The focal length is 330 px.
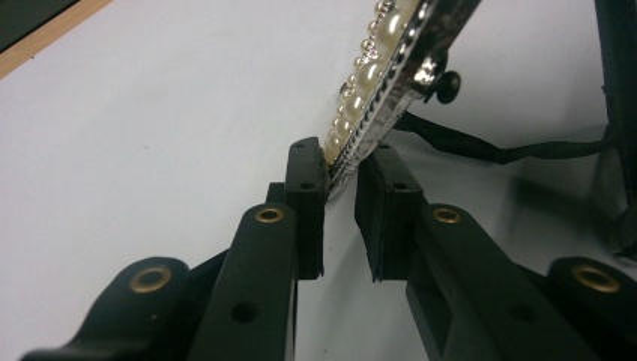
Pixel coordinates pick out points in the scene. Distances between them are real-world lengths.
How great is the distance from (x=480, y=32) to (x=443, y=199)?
115 millimetres

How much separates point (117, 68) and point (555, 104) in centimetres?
26.6

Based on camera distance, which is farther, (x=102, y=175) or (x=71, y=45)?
(x=71, y=45)

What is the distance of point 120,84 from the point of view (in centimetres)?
21.6

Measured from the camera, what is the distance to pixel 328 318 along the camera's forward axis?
115mm

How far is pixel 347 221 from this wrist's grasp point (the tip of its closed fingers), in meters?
0.034

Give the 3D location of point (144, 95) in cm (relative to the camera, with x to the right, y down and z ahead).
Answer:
(-11.0, -5.4, 20.4)

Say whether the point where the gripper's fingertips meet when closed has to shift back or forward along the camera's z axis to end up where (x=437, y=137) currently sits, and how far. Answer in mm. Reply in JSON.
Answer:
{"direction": "forward", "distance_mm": 43}

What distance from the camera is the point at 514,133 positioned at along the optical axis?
0.145 m

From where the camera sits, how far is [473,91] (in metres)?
0.162

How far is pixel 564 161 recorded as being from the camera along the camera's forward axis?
13.3 cm

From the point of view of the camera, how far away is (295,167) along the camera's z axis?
0.323 ft

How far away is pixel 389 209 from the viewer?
0.271 feet

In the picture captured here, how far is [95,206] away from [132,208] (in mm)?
22

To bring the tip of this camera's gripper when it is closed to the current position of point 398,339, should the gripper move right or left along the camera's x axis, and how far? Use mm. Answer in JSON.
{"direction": "right", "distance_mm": 22}

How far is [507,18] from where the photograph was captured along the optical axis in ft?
0.620

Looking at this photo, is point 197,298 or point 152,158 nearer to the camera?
point 197,298

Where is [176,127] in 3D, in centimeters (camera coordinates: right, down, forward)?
(-8.0, -3.0, 18.4)

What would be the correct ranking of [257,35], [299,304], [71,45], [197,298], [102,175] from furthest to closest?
1. [71,45]
2. [257,35]
3. [102,175]
4. [299,304]
5. [197,298]

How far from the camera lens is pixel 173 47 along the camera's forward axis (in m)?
0.231

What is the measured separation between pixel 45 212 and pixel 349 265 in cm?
15.6

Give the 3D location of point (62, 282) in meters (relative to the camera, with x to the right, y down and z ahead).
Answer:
(-0.112, 0.044, 0.141)

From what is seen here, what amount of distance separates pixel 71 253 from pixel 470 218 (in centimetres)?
16.7

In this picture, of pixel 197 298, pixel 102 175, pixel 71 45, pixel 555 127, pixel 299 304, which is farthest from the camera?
pixel 71 45

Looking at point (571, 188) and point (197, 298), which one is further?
point (571, 188)

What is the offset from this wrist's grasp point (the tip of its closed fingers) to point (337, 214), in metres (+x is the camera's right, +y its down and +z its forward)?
(0.003, 0.018, 0.026)

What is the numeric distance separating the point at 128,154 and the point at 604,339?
0.656 feet
